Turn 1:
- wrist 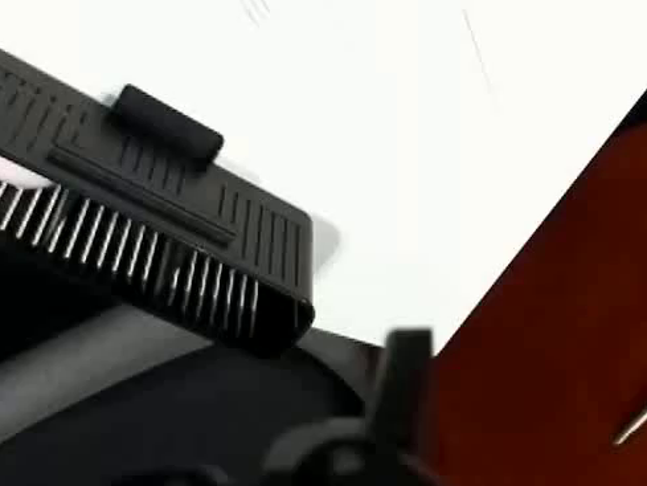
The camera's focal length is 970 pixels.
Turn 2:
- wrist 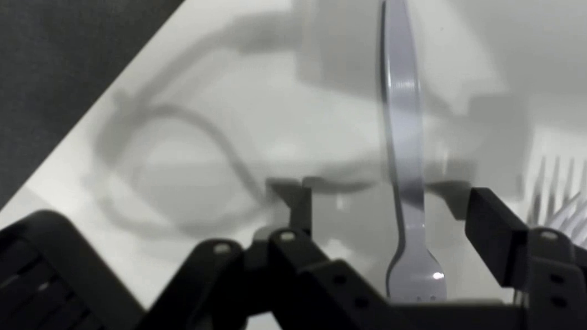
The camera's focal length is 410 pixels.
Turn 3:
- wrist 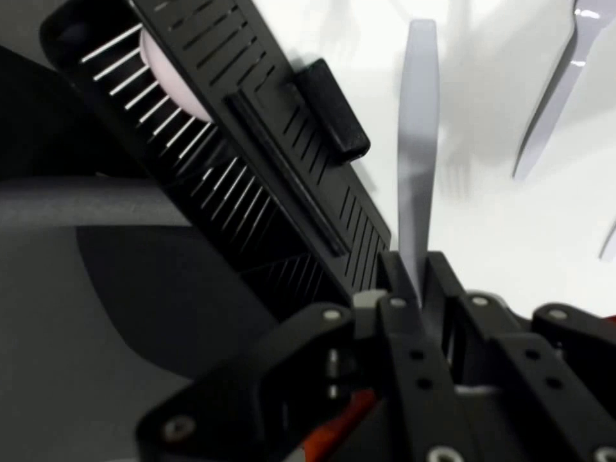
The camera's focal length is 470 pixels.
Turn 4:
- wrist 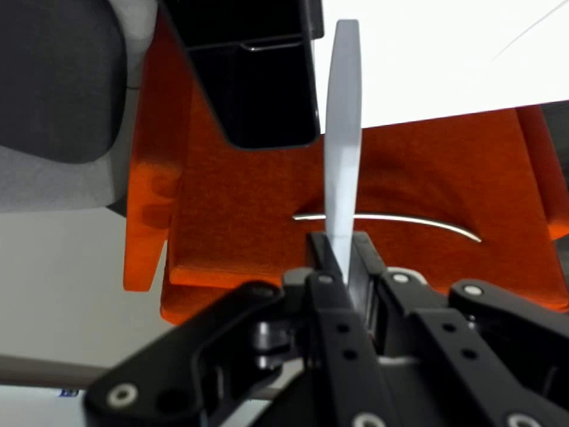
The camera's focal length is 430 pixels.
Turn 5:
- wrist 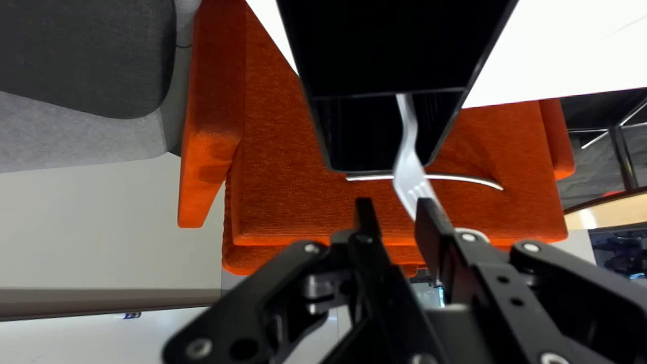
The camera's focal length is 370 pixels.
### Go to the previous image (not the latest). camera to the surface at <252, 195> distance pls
It's about 660 millimetres away.

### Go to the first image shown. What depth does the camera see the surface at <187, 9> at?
Somewhere near 668 millimetres.

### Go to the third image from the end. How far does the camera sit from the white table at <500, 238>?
Estimated at 390 millimetres.

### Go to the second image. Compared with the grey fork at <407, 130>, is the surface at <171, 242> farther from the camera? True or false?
true

